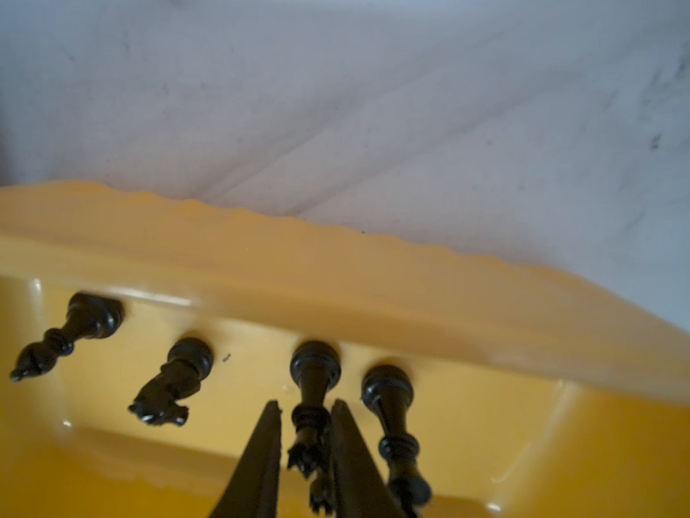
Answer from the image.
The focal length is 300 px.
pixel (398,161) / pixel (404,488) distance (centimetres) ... 8.9
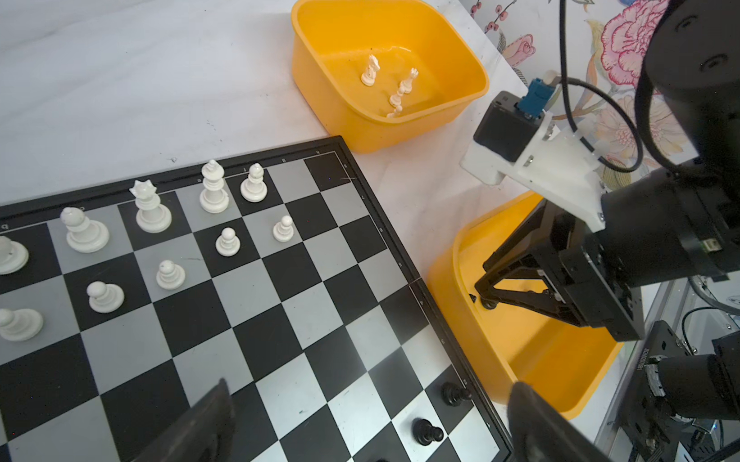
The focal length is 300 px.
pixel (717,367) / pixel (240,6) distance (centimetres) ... 66.7
